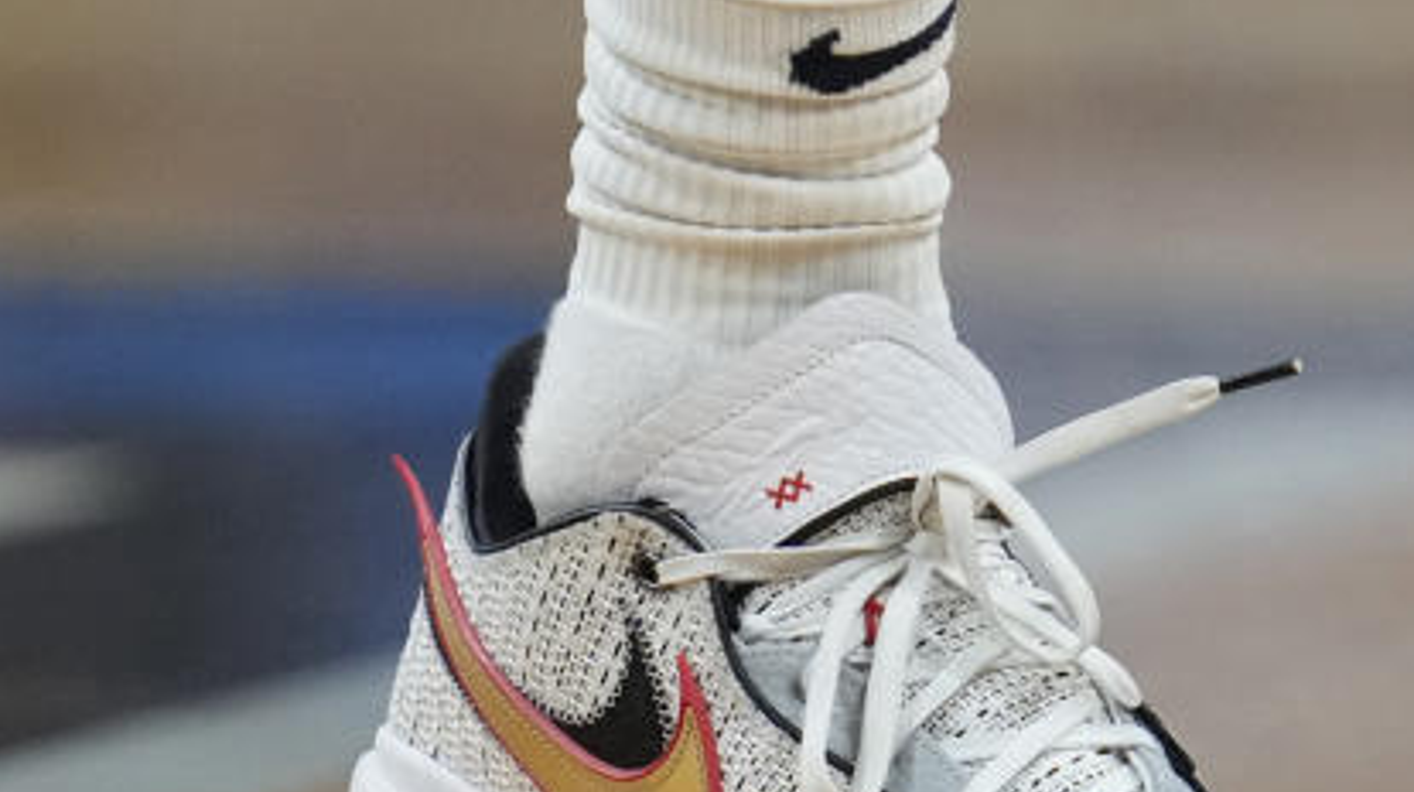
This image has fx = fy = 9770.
the white shoelace located at x=988, y=588 camera depth ... 242 centimetres
pixel x=763, y=414–the white shoelace located at x=988, y=588 distance ... 8 centimetres
pixel x=821, y=670 range from camera ... 240 centimetres
pixel x=927, y=684 depth ... 242 centimetres
pixel x=643, y=196 range from camera ... 247 centimetres
pixel x=763, y=414 z-depth ... 246 centimetres
